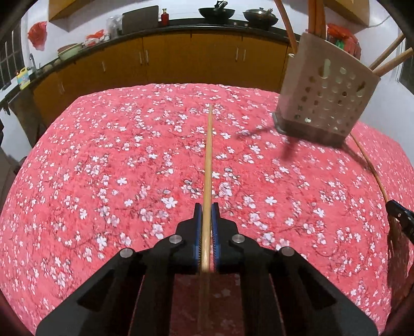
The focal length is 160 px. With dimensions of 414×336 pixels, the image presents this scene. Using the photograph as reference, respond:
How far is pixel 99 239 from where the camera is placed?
10.7 centimetres

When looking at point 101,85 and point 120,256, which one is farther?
point 101,85

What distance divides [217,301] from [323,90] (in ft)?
0.783

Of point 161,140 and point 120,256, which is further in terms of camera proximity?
point 161,140

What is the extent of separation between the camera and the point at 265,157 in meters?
0.172

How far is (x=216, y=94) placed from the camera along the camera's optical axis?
26.5 cm

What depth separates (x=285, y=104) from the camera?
0.180 meters

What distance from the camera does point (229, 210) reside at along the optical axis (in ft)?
0.434

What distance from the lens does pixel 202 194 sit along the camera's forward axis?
141 millimetres

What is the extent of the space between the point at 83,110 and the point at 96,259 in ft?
0.992

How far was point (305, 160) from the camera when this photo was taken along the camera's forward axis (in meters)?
0.172

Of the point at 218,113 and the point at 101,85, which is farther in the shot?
the point at 101,85

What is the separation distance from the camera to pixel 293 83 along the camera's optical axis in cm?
15.1

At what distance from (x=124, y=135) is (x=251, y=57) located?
4.068 ft

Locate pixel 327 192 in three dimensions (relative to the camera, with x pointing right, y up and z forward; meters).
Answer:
(0.137, -0.028, 0.142)

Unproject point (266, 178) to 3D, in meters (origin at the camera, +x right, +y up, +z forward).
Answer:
(0.061, -0.011, 0.154)

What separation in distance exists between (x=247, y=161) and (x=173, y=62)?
4.073 feet
